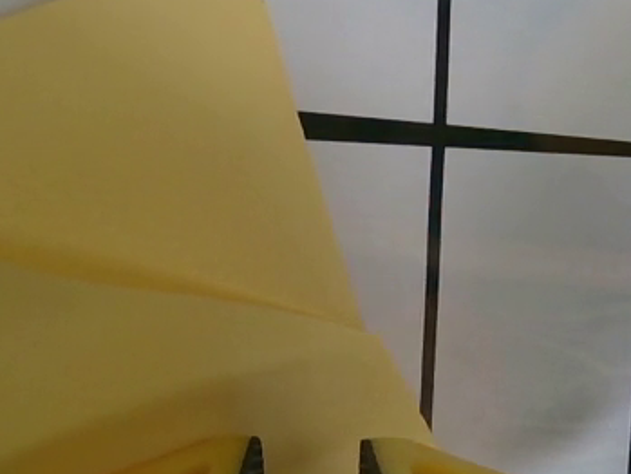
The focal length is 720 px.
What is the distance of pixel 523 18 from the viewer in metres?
0.141

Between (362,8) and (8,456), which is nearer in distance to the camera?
(8,456)

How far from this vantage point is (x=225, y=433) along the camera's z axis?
0.316ft

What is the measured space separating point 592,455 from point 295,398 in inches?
4.47

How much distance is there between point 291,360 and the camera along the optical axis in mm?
103

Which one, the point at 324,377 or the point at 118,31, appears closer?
the point at 118,31

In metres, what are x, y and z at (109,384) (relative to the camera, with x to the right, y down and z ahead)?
(-0.024, 0.017, 0.083)

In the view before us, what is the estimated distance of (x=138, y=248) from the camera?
0.084 metres

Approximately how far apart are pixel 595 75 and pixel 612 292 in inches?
2.20

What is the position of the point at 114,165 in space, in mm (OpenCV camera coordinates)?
(-23, -8, 80)

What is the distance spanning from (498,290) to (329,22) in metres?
0.068

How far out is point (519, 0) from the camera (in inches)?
5.50

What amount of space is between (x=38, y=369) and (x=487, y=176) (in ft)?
0.300

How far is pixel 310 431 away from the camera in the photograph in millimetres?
107

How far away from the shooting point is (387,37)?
0.113 meters

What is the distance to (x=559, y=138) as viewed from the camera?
0.514ft

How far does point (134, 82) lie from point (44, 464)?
43 millimetres

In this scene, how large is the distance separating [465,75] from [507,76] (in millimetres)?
15

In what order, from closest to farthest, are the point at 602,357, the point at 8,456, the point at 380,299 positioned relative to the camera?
1. the point at 8,456
2. the point at 380,299
3. the point at 602,357

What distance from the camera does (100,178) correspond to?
79mm

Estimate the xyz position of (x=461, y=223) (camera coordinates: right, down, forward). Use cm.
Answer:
(2.7, -0.3, 13.3)

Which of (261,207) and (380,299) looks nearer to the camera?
(261,207)

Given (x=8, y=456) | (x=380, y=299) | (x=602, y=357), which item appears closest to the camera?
(x=8, y=456)
